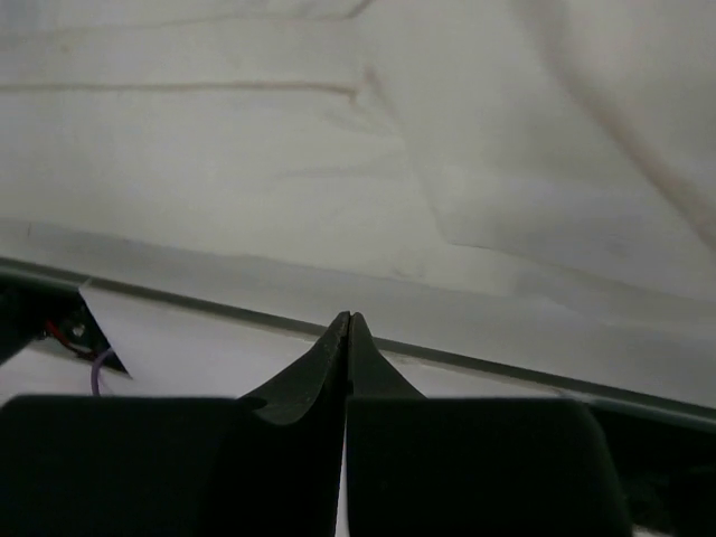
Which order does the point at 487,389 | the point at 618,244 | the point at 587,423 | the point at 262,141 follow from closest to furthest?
the point at 587,423
the point at 618,244
the point at 262,141
the point at 487,389

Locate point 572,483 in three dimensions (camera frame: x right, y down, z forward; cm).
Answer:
(1.4, 1.5, 3.0)

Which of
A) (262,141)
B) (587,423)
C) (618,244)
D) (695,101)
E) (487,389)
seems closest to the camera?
(587,423)

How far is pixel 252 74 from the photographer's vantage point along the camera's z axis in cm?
23.2

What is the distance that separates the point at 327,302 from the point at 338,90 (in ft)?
0.478

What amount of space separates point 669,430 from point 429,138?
22.8 centimetres

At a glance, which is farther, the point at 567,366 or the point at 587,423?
the point at 567,366

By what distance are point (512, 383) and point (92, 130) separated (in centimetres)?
32.7

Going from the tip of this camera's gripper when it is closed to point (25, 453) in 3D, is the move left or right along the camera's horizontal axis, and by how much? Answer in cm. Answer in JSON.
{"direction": "left", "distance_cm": 1.9}

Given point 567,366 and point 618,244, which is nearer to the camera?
point 618,244

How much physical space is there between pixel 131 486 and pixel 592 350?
0.274m

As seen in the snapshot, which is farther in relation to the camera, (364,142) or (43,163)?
(43,163)

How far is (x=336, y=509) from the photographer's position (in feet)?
0.224

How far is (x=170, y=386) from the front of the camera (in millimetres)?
446

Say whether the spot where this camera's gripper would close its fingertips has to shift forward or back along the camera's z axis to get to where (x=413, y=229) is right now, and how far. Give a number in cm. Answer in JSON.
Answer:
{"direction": "forward", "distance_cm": 10.4}

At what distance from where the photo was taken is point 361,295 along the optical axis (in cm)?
29.5

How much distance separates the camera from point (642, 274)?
0.223 m

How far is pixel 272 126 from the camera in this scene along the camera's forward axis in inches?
9.68

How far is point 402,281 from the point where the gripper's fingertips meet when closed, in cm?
13.1

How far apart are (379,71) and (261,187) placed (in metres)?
0.105

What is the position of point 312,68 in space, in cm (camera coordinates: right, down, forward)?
(-2.8, -9.9, 22.0)

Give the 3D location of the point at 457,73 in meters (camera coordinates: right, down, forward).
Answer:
(0.040, -0.087, 0.199)

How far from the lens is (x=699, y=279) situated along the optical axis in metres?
0.214

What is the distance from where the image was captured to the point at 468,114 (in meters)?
0.208

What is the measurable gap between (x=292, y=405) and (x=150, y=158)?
0.883 feet

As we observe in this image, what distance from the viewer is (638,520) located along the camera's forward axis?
0.314 m

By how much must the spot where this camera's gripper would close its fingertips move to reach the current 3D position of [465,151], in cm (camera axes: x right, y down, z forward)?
(5.4, -7.6, 6.9)
